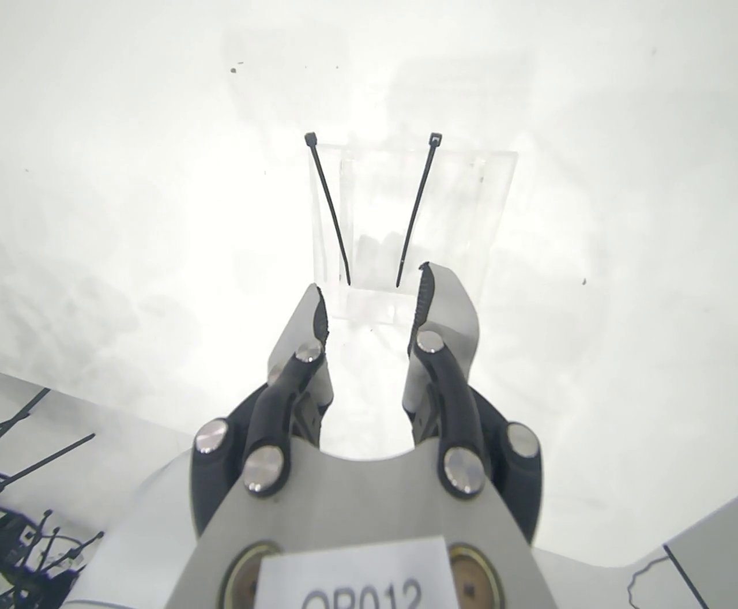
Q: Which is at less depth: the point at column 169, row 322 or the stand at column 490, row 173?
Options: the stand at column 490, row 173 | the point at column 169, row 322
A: the stand at column 490, row 173
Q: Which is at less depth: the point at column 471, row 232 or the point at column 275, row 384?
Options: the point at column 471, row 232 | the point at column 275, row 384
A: the point at column 275, row 384
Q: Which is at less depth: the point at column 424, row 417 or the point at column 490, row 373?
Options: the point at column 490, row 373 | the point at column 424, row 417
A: the point at column 424, row 417
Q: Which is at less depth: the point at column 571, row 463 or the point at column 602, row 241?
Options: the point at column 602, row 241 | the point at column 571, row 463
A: the point at column 602, row 241
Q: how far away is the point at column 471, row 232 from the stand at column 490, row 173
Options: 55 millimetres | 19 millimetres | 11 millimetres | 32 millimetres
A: 32 millimetres
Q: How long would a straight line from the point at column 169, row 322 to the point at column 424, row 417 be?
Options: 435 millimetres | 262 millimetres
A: 262 millimetres
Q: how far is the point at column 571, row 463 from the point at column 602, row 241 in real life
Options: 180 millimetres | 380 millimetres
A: 180 millimetres
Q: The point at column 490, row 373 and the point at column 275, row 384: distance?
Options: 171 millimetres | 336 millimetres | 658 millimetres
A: 171 millimetres
